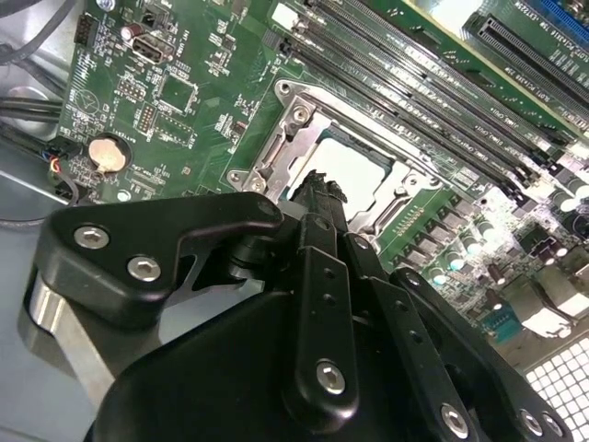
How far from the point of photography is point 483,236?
206mm

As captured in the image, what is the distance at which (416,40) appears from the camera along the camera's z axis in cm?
15.8

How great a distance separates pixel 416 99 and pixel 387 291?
0.368 feet

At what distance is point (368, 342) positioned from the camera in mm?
85

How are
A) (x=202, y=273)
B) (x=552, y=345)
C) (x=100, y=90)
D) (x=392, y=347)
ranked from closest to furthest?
1. (x=392, y=347)
2. (x=202, y=273)
3. (x=100, y=90)
4. (x=552, y=345)

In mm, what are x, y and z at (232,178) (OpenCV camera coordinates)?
(-34, -23, 206)

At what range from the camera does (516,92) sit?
0.472 feet

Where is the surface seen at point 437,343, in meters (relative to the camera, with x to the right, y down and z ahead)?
(0.040, 0.035, 0.101)

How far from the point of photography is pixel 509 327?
241mm

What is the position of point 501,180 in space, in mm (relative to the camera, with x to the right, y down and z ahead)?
(109, -20, 190)

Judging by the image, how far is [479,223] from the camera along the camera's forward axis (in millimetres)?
210

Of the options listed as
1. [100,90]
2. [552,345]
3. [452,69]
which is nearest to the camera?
[452,69]

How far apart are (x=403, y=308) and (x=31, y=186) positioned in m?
0.217

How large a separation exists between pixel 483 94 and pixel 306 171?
0.298 ft

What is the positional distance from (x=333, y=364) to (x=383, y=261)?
0.560ft

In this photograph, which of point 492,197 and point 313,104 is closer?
point 313,104

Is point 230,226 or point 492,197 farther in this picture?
point 492,197

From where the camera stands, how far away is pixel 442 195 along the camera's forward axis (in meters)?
0.202

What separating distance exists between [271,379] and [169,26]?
0.163 m

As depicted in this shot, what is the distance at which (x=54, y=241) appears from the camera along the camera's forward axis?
0.065 metres

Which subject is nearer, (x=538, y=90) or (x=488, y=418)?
(x=488, y=418)

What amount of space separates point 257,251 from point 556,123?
13.6 cm

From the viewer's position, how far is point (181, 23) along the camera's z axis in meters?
0.165
